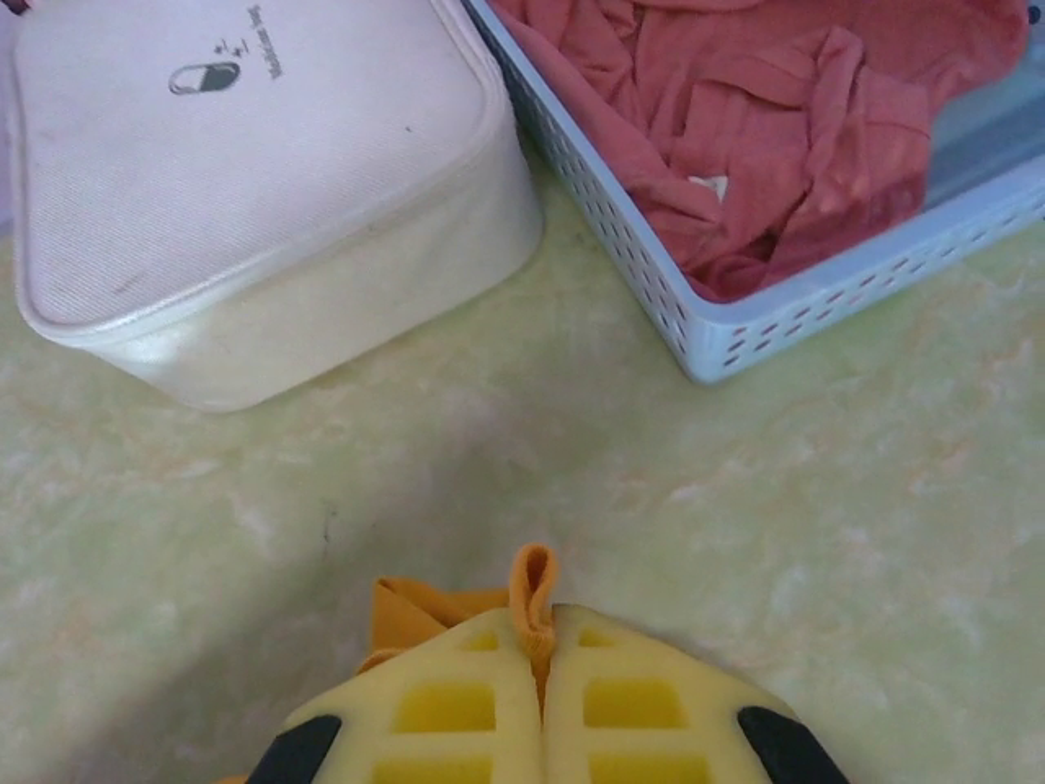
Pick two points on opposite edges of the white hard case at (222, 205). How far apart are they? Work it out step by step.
Real size ≈ 24.6 cm
Opposite edges: (13, 205), (539, 205)
Size in pixels = 539 - 13 = 526 px
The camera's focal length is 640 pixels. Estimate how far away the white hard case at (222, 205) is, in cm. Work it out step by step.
Distance = focal length × real size / size in pixels = 640 × 24.6 / 526 = 29.9 cm
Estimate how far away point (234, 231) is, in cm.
26.1
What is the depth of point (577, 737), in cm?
6.0
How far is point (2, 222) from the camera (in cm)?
43.2
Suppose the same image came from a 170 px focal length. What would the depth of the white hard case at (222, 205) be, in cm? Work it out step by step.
Distance = focal length × real size / size in pixels = 170 × 24.6 / 526 = 8.0 cm
